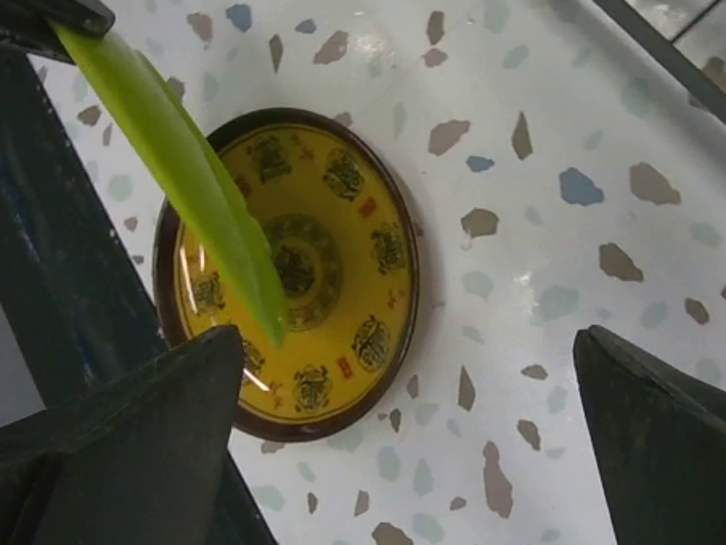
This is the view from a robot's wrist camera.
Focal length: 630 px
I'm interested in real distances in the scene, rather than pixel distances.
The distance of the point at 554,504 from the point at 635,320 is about 0.08 m.
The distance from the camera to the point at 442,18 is 0.26 m.
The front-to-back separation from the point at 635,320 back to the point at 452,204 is 0.04 m.
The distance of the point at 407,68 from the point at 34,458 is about 0.23 m.
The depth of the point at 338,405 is 0.28 m.
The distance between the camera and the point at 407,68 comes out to 0.27 m.
